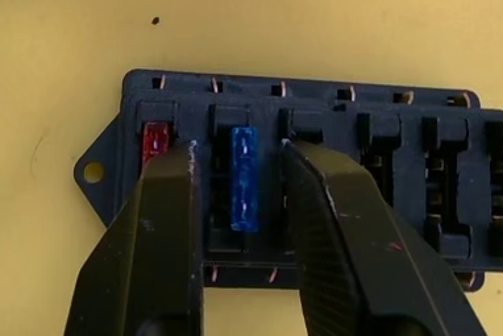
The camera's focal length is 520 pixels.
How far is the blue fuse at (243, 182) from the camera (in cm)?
10.5
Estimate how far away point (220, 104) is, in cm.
11.0
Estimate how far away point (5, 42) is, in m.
0.13
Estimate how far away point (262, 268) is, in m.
0.11
